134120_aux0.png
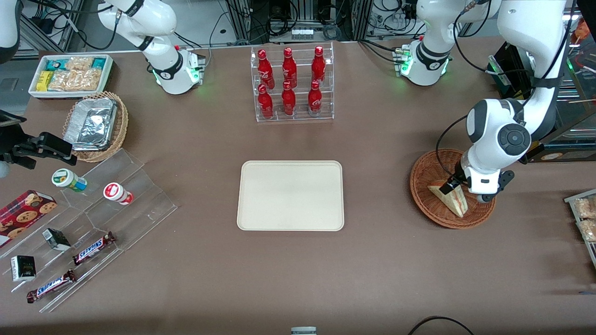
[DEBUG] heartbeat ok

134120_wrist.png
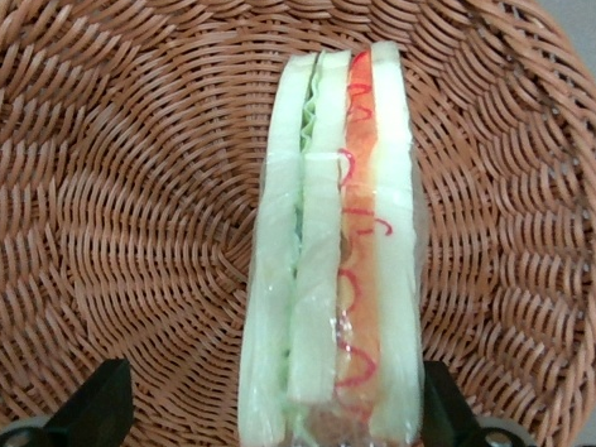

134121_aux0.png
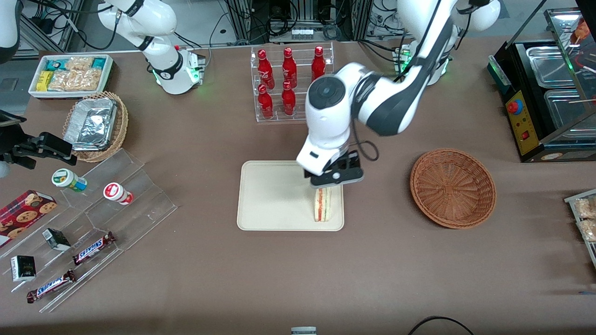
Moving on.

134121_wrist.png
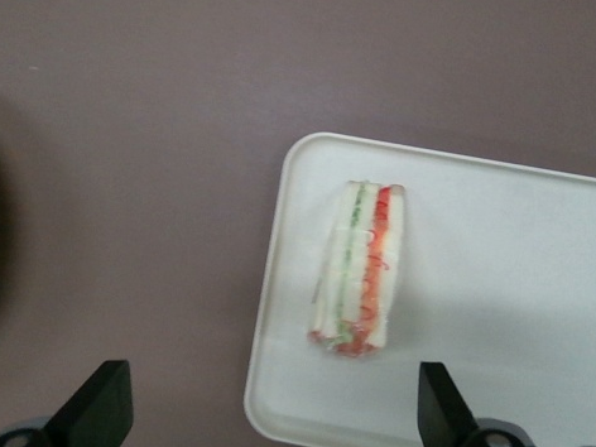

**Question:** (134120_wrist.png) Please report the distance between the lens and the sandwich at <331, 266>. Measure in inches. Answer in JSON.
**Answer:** {"estimate_in": 5.5}

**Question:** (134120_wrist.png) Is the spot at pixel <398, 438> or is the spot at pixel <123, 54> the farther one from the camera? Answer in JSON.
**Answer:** {"estimate": "spot at pixel <123, 54>"}

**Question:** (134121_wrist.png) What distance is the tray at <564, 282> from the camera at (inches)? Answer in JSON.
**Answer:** {"estimate_in": 15.6}

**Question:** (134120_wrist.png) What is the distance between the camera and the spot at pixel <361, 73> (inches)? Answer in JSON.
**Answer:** {"estimate_in": 6.9}

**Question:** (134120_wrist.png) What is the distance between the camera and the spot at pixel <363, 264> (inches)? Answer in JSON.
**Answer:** {"estimate_in": 5.5}

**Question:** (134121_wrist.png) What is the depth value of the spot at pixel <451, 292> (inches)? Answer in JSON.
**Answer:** {"estimate_in": 16.0}

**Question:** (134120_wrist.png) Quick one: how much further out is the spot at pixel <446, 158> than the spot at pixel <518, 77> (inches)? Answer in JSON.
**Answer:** {"estimate_in": 1.5}

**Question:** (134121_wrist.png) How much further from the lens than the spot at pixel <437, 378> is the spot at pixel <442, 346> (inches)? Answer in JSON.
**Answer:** {"estimate_in": 11.0}

